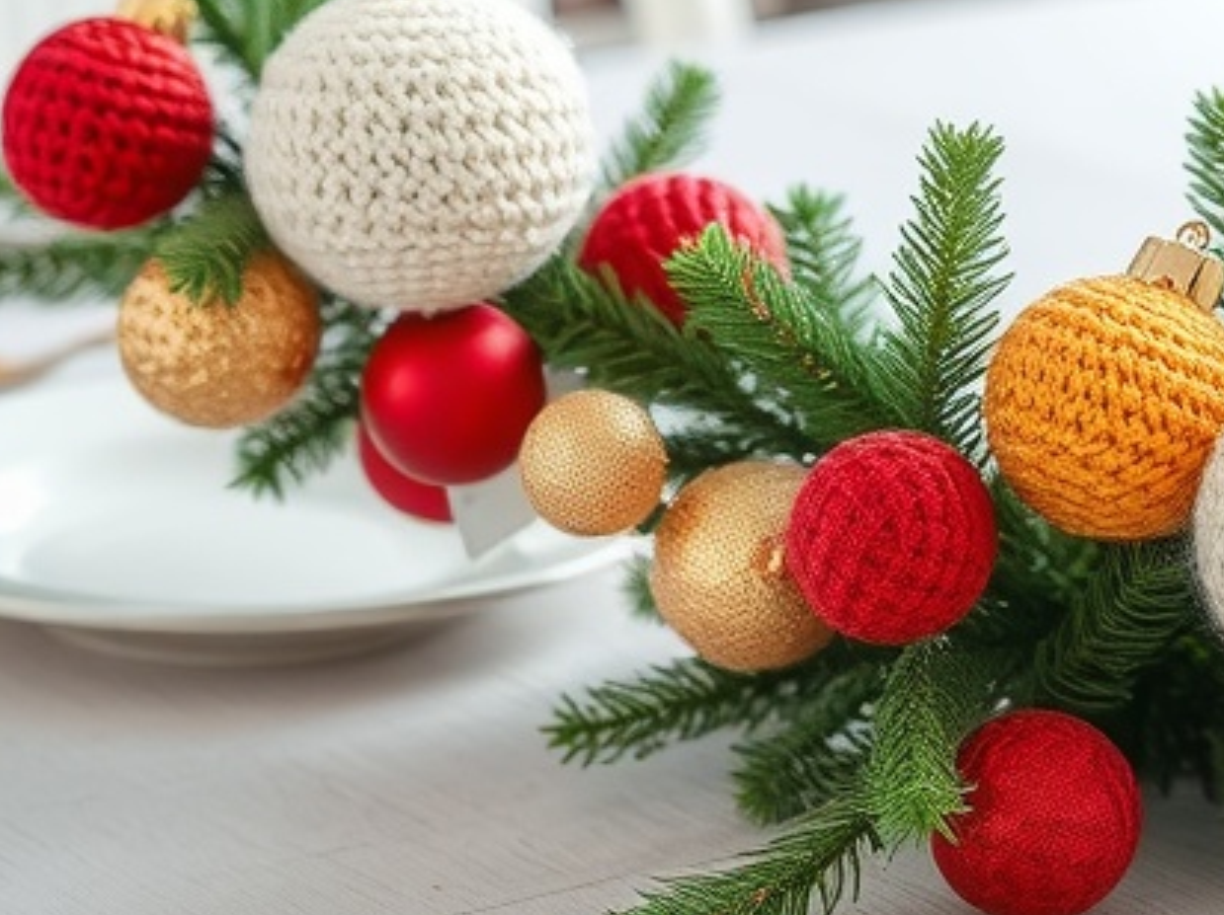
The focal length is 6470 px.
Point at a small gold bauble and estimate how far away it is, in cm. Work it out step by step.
Location: (736, 570)
Edges: (715, 466), (754, 673)
Apparent size = √((754 - 715)² + (673 - 466)²) = 211 px
True size ≈ 4.7 cm
Distance from the camera = focal length × true size / apparent size = 6470 × 4.7 / 211 = 144.1 cm
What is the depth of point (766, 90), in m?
2.120
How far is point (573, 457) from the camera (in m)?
1.465
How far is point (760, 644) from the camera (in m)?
1.460
